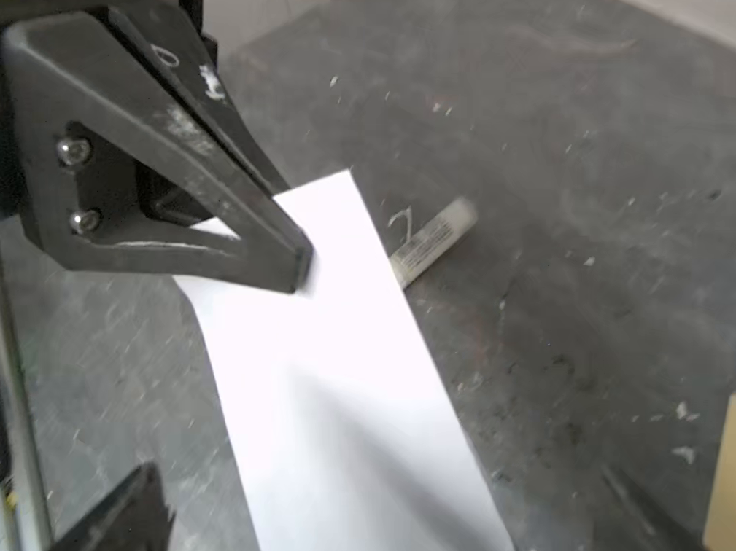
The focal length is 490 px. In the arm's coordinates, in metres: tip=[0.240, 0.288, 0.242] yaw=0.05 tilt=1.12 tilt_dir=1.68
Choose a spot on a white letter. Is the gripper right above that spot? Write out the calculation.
White letter: at (341, 389)
Spot straight below the gripper: (398, 524)
Error right in the image ≈ -0.013 m
Error up in the image ≈ 0.027 m
Image right, in the arm's axes = (cos(yaw), sin(yaw)) = (cos(0.05), sin(0.05)) = (0.999, 0.050)
Image up, in the arm's axes = (-sin(yaw), cos(yaw)) = (-0.050, 0.999)
Move = error right × image right + error up × image up = -0.013 × (0.999, 0.050) + 0.027 × (-0.050, 0.999) = (-0.014, 0.026) m
New position = tip + move = (0.240, 0.288) + (-0.014, 0.026) = (0.226, 0.314) m
Distance to move = √((-0.014)² + 0.026²) = 0.030 m
Lined up (within 0.02 m)? 0.030 ≥ 0.02, so no
